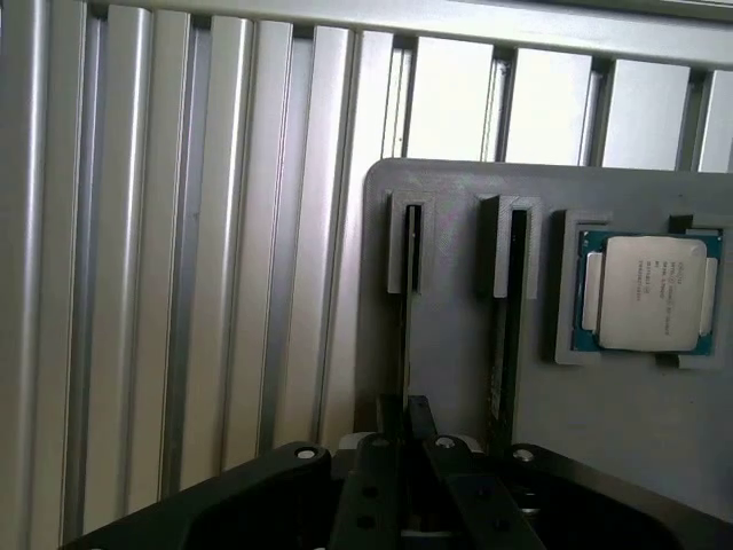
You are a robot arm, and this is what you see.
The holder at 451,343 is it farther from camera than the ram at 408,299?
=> Yep.
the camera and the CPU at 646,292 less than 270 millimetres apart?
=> Yep.
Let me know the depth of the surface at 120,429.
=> That's 18.4 centimetres.
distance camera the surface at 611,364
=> The surface at 611,364 sits about 17.8 centimetres away.
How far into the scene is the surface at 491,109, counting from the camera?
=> Roughly 18.1 centimetres.
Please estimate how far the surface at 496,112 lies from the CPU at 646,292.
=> Around 8.9 centimetres, point to point.
